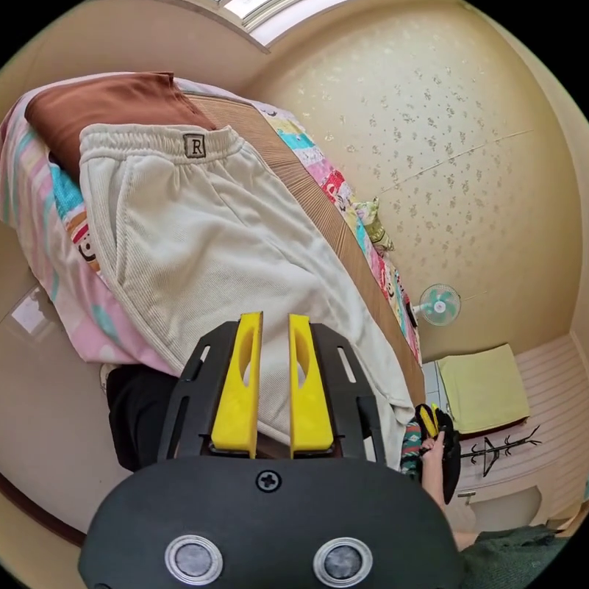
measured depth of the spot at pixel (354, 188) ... 1703 millimetres
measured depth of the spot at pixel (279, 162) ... 735 millimetres
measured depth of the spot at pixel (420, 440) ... 706 millimetres
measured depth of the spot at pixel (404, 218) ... 1710 millimetres
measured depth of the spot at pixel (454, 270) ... 1795 millimetres
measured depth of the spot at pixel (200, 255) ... 271 millimetres
